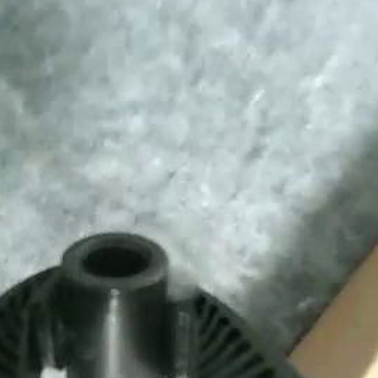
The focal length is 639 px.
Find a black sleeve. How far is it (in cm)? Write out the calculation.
Location: (113, 361)
Edges: (52, 345), (170, 336)
Size in pixels = √((170 - 52)² + (345 - 336)²) = 118 px
Actual size ≈ 2.2 cm
Depth = focal length · actual size / size in pixels = 639 · 2.2 / 118 = 11.9 cm
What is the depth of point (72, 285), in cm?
11.3
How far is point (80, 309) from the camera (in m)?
0.114
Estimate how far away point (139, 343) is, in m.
0.118
